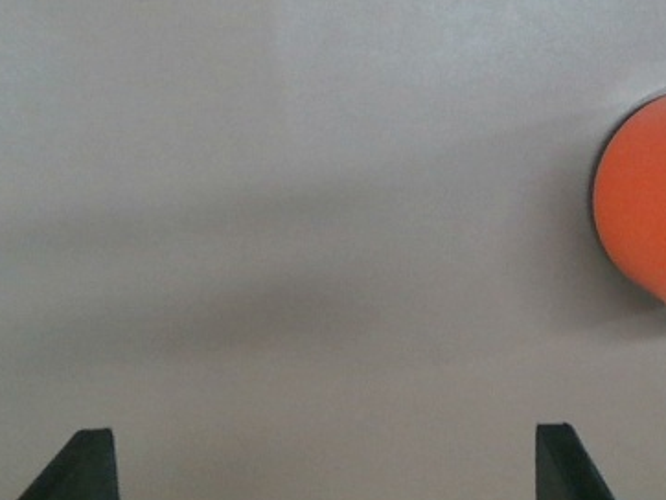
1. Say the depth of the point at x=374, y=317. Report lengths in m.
about 0.645 meters
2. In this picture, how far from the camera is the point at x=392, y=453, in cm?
about 67.5 centimeters
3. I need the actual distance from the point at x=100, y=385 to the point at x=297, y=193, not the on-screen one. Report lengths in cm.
about 25.7 centimeters
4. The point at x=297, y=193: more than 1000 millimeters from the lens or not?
no
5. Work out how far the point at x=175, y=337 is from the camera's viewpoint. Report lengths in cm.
about 66.4 centimeters
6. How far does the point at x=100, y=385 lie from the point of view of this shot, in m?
about 0.681 meters
